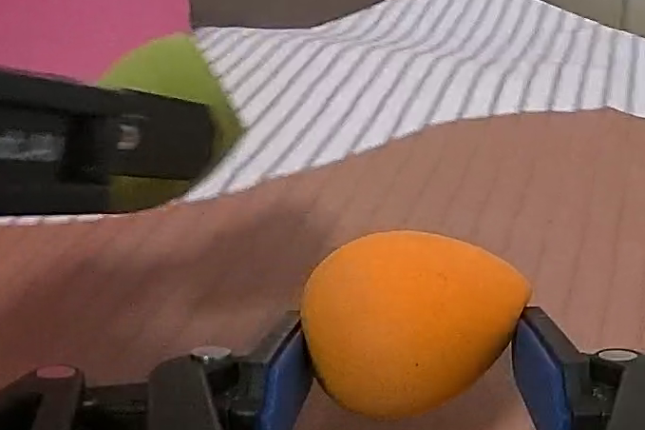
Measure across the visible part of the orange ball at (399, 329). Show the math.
Physical size ≈ 3.7 cm
Edges: (362, 414), (442, 236)
Size in pixels = √((442 − 362)² + (414 − 236)²) = 195 px
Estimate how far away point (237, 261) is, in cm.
23.6
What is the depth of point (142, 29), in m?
0.347
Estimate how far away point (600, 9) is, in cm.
101.1
